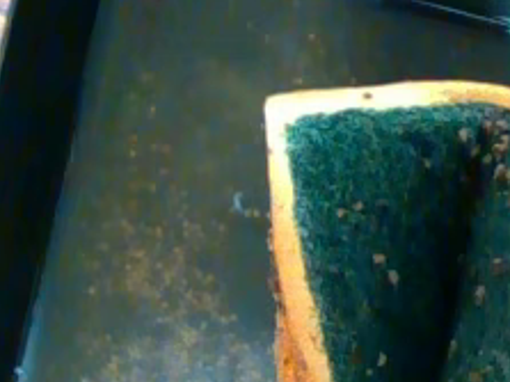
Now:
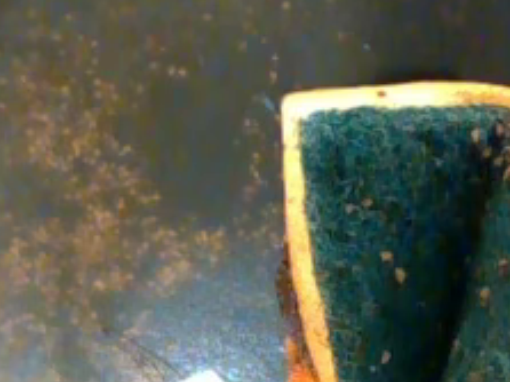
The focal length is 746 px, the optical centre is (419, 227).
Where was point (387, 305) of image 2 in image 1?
moved
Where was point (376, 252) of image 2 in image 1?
moved
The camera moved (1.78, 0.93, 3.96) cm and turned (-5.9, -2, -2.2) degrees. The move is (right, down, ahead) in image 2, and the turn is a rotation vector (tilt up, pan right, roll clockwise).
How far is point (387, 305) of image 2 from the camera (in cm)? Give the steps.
Match in image 1: it moved, so can't triangulate
Depth ~ 8.4 cm
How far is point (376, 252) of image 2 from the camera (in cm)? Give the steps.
Match in image 1: it moved, so can't triangulate
Depth ~ 8.5 cm
